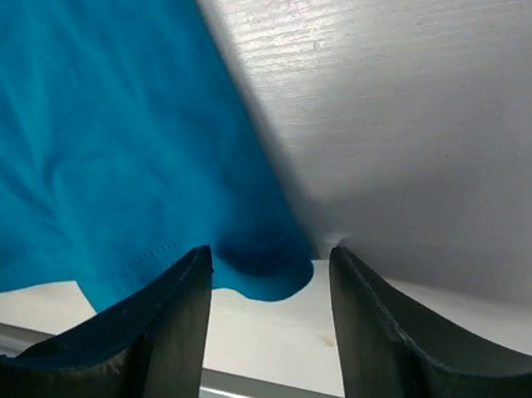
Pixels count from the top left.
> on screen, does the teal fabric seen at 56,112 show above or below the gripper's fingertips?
above
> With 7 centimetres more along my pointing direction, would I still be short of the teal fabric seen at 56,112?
no
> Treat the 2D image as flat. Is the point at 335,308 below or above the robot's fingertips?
below
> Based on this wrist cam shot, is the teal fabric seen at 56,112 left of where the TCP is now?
yes
